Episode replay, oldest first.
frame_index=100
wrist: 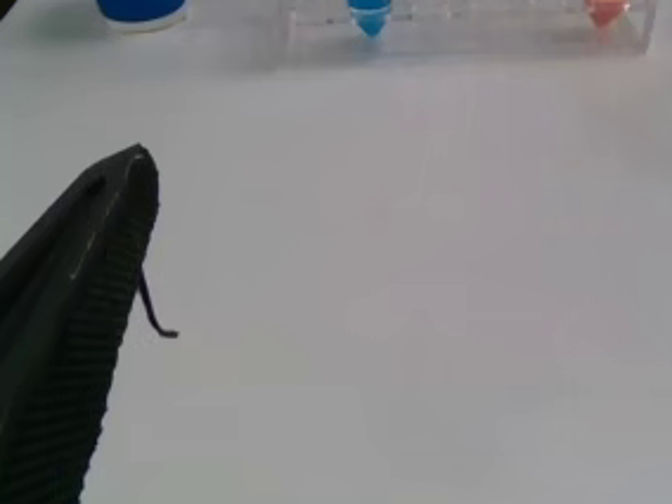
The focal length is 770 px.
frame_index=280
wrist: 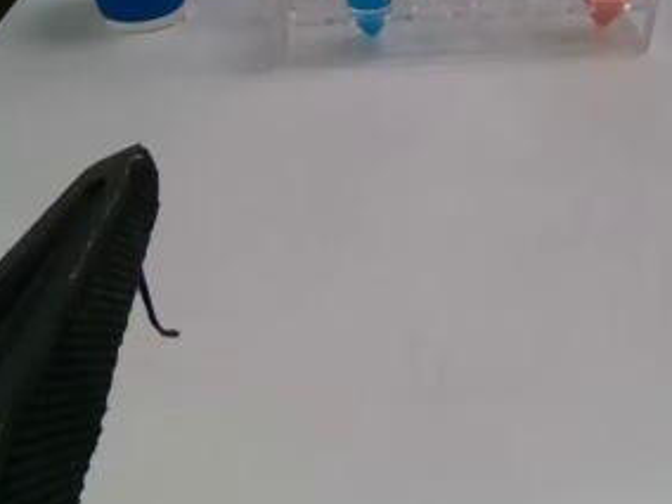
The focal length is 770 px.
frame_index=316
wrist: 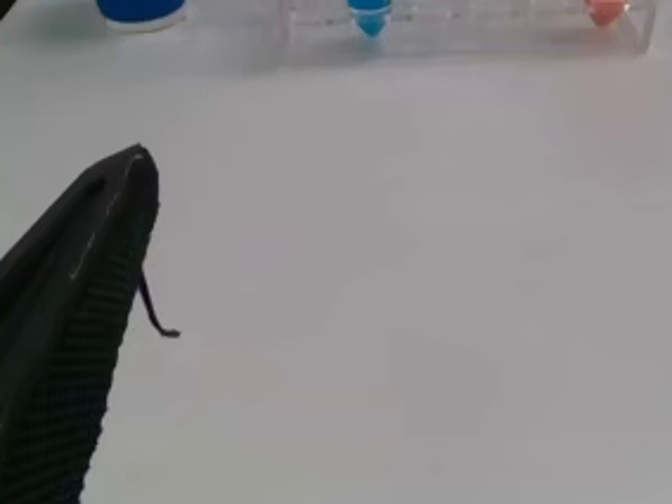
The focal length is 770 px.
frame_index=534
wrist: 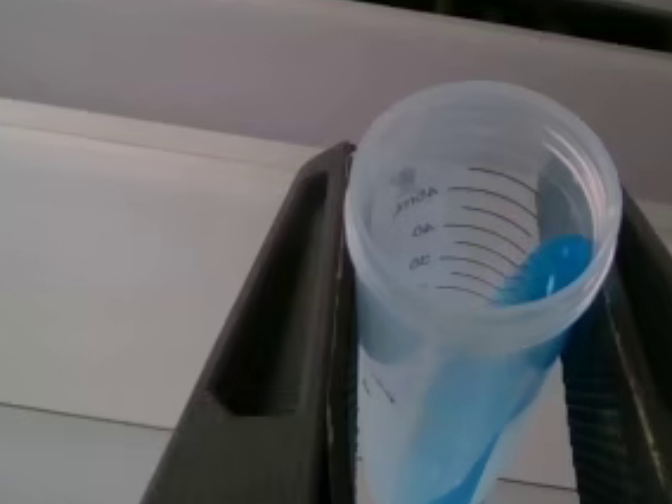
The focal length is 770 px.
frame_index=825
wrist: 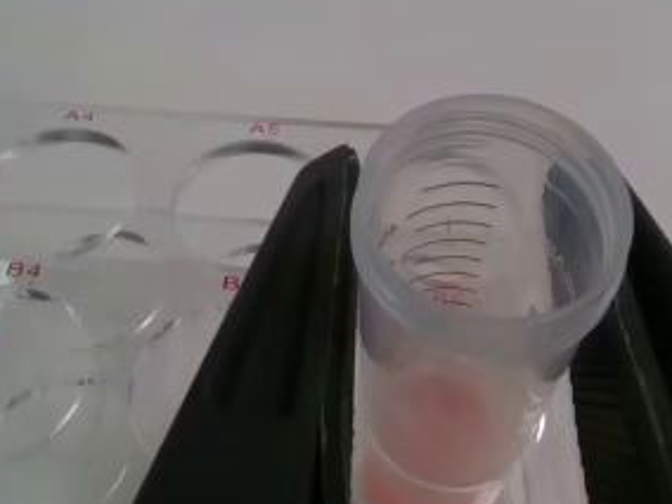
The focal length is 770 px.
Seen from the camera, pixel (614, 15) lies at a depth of 0.27m.
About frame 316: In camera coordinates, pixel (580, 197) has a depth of 0.37m.
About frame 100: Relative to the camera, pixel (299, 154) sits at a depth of 0.41m.
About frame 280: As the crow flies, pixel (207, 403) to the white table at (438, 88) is 0.24m.
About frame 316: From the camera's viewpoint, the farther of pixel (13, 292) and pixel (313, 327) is pixel (313, 327).
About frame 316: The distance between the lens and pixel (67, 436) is 0.09m.
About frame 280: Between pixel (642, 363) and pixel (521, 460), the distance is 0.07m.
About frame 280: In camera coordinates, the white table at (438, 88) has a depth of 0.44m.
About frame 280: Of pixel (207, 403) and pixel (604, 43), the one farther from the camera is pixel (604, 43).
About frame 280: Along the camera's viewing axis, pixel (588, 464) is 0.27m out.
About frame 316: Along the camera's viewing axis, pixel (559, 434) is 0.28m out.
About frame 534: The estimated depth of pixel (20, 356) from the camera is 1.04m.
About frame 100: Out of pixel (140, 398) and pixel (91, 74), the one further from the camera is pixel (91, 74).
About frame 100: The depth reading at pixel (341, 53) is 0.47m.
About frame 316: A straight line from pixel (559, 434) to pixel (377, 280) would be 0.10m long.
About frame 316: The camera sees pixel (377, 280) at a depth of 0.34m.
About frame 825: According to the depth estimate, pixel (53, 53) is 0.25m from the camera.
